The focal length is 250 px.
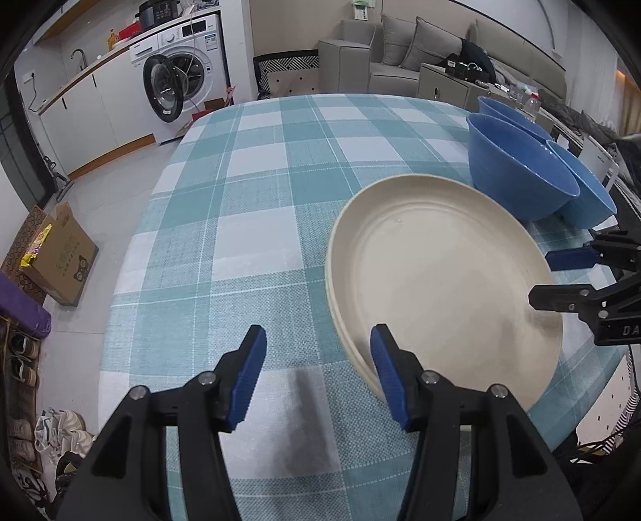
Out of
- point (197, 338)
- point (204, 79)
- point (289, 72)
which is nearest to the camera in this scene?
point (197, 338)

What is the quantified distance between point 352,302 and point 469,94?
3.441 feet

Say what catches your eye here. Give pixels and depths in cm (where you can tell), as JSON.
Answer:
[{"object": "washing machine", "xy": [180, 76], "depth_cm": 87.1}, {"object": "teal checked tablecloth", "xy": [261, 200], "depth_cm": 24.3}, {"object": "cardboard box", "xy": [60, 257]}, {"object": "grey sofa", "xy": [387, 81], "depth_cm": 110.4}]

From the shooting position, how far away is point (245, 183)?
0.860 feet

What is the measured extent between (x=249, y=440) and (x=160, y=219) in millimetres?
242

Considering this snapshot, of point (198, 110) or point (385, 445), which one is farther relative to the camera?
point (198, 110)

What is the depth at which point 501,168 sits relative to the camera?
0.176 meters

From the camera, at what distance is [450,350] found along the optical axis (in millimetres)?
141

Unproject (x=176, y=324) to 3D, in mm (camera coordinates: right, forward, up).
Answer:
(-110, 165, -45)

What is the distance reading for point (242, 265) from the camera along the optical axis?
196mm

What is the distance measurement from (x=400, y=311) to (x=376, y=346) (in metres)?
0.058

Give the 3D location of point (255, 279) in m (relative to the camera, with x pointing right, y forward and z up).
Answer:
(-0.049, 0.189, -0.010)

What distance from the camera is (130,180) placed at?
3.723 feet

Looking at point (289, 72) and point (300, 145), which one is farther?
point (289, 72)

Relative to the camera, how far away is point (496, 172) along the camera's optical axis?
18.6 cm

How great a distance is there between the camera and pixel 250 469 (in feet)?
0.355

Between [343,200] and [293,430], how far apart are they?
0.207 metres

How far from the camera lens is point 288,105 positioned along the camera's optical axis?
1.394 feet
